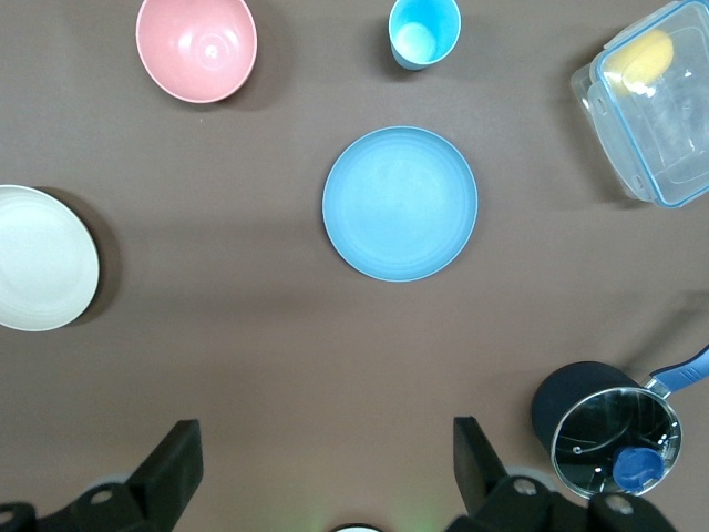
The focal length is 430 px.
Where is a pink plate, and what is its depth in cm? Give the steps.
Position in the image: (195, 43)
Endpoints: (139, 51), (256, 51)
Apparent size = 256 - 139 = 117 px
Real size ≈ 13.6 cm
Distance from the camera = focal length * real size / apparent size = 430 * 13.6 / 117 = 50.0 cm
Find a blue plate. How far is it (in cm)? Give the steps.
Position in the image: (400, 198)
Endpoints: (399, 126), (399, 280)
Apparent size = 280 - 126 = 154 px
Real size ≈ 20.4 cm
Distance from the camera = focal length * real size / apparent size = 430 * 20.4 / 154 = 57.0 cm
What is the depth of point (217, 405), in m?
0.646
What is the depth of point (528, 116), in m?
0.554
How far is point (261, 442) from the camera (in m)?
0.660
